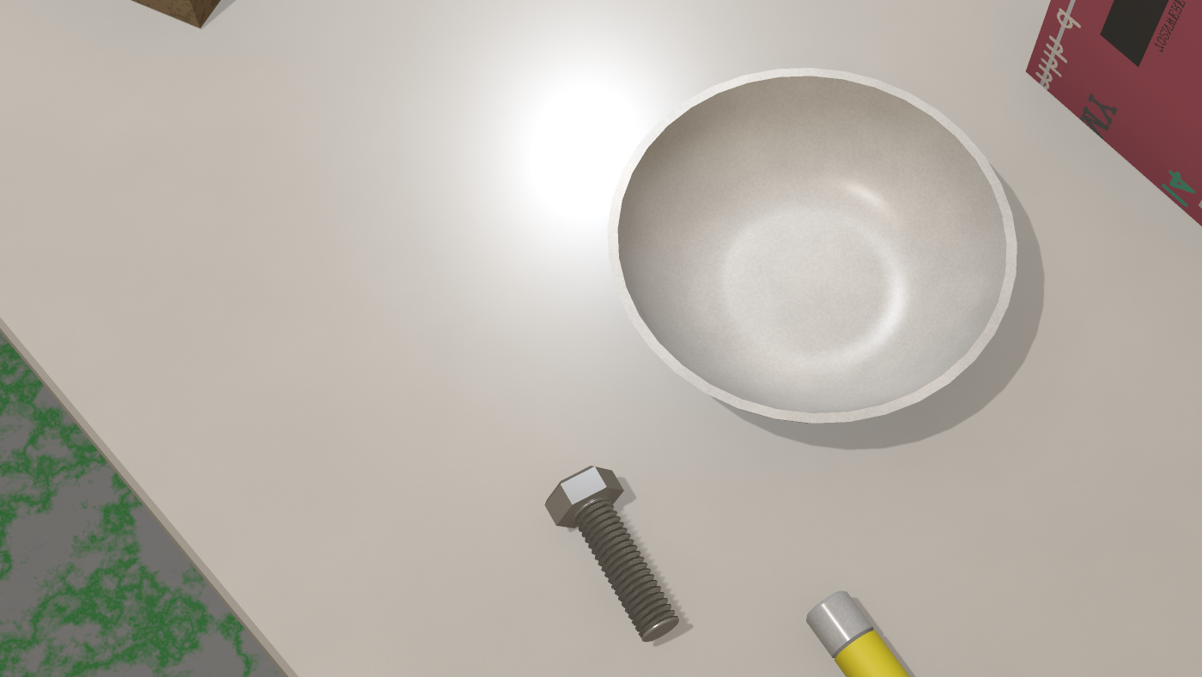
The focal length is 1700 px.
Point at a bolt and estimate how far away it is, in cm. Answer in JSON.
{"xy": [612, 546], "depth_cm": 46.6}
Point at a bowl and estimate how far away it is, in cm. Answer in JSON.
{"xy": [812, 245], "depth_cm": 51.9}
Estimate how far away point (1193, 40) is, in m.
0.48
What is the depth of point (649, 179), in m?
0.51
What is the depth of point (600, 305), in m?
0.52
